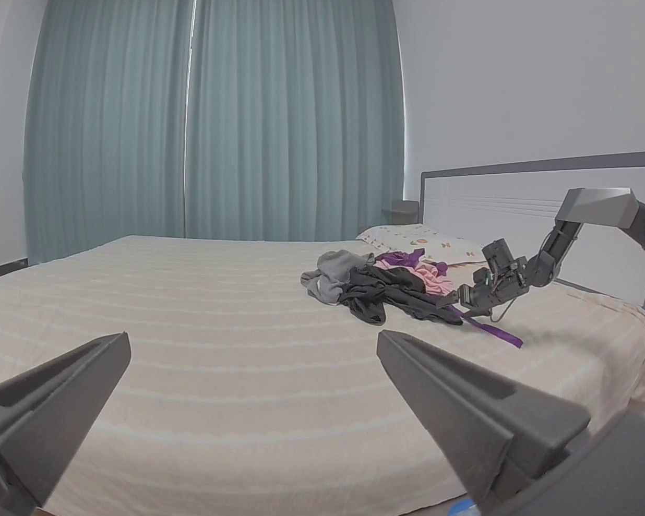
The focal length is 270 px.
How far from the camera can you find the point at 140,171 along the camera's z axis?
1646mm

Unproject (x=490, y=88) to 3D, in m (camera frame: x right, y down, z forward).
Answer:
(0.878, -0.768, 1.109)

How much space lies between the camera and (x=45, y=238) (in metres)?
1.580

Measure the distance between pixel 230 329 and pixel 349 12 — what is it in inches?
96.32

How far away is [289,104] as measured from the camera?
1776 millimetres

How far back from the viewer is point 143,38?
136.6cm

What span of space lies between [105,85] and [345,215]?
2.227 m

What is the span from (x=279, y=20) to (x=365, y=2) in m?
0.779

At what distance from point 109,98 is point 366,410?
2457 millimetres

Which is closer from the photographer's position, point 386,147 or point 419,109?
point 419,109

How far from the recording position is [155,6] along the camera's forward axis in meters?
1.304

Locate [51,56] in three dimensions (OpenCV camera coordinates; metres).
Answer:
(-2.315, -1.717, 1.149)

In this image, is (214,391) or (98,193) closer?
(214,391)

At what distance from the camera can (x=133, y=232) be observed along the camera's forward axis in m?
1.752

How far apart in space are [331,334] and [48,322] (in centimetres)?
65.5

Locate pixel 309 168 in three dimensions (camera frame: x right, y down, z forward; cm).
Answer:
(-8.3, -65.0, 192.4)

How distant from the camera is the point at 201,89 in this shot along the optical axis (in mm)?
1602

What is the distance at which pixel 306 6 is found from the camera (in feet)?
5.251

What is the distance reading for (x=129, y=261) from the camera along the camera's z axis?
3.112 feet

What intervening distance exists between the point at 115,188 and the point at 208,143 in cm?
84.5

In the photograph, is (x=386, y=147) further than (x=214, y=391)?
Yes
